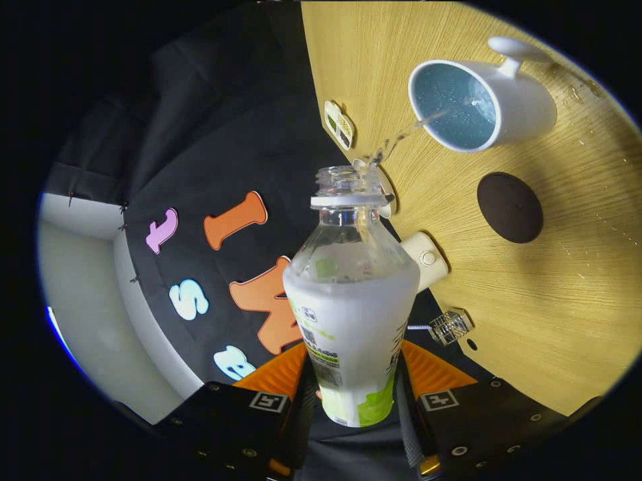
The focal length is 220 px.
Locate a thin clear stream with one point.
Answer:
(404,134)

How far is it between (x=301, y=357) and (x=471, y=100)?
0.250m

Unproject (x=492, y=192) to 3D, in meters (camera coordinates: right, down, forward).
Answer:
(0.185, -0.064, 0.182)

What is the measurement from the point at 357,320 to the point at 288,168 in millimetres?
844

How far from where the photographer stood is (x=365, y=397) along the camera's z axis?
9.6 centimetres

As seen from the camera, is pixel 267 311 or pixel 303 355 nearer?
pixel 303 355

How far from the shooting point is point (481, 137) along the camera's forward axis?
0.320 feet

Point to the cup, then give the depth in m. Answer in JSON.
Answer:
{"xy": [477, 103], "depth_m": 0.110}

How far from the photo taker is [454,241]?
0.321 meters

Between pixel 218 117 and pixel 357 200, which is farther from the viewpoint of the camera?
pixel 218 117

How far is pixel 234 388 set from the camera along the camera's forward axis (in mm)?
70

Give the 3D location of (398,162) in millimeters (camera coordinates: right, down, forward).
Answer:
(138, -171, 367)

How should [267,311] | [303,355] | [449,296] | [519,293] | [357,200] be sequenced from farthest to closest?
[267,311], [449,296], [519,293], [303,355], [357,200]

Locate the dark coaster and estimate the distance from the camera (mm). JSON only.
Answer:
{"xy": [510, 207], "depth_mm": 164}

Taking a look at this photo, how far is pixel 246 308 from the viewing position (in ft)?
2.527

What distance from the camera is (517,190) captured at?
14.3 centimetres

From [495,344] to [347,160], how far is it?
821 mm

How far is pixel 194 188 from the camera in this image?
895 mm

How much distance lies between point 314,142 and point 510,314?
0.899 meters

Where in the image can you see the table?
(590, 234)

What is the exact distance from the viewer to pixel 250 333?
757 millimetres

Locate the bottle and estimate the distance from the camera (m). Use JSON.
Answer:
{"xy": [350, 300], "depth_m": 0.071}
